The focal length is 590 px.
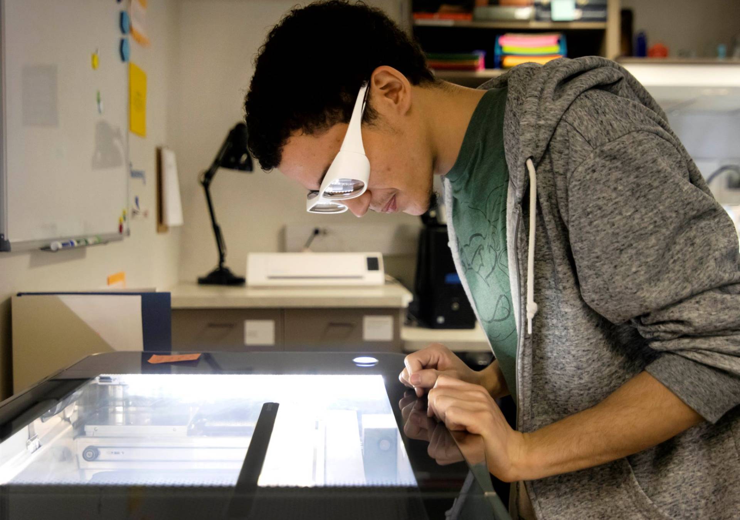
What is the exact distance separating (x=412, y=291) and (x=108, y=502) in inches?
95.3

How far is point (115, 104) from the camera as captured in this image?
176 cm

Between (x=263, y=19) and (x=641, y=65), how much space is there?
1.68 metres

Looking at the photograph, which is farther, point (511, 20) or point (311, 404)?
point (511, 20)

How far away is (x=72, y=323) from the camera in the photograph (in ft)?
3.58

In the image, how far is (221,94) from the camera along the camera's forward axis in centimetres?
274

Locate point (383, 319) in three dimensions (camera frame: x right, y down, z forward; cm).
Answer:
(5, 21, 211)

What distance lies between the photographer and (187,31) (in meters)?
2.71

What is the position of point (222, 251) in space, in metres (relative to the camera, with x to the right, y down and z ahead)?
(-0.62, -0.03, 2.49)

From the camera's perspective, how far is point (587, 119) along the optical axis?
2.20 ft

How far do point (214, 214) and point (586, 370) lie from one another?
2.12 m

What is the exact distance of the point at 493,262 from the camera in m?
0.86

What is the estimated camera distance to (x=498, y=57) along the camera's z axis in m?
2.53

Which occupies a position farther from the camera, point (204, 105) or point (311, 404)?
point (204, 105)

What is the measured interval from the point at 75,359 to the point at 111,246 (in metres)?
0.78

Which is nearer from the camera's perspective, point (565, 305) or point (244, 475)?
point (244, 475)

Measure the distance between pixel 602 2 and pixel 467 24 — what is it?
57 cm

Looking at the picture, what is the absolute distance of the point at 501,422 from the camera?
2.09 feet

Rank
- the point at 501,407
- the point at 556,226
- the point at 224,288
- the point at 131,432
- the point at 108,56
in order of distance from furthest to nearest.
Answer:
1. the point at 224,288
2. the point at 108,56
3. the point at 501,407
4. the point at 556,226
5. the point at 131,432

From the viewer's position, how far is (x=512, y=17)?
2.46 metres

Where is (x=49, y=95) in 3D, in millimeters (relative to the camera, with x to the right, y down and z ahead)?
(-700, -360, 1288)

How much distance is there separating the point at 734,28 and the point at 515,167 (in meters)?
2.80

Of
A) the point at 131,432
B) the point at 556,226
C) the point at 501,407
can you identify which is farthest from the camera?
the point at 501,407
